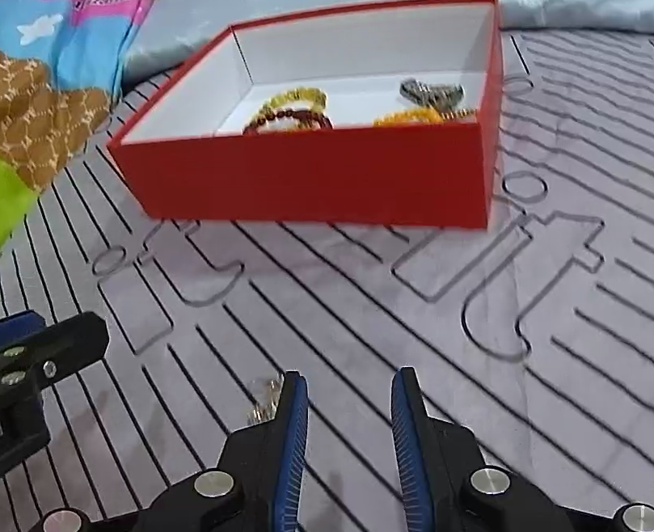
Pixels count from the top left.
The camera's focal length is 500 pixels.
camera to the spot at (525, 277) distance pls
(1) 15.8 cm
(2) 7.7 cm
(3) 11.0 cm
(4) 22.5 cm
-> 4
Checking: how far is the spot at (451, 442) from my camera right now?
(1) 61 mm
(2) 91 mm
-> 2
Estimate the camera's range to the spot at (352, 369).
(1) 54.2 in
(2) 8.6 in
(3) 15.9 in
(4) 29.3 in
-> 2
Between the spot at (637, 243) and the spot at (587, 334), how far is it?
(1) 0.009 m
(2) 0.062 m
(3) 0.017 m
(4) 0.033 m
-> 2
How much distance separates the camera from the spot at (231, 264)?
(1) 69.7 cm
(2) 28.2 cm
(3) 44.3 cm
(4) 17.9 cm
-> 2
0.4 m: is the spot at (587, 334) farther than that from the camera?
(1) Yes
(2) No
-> 2
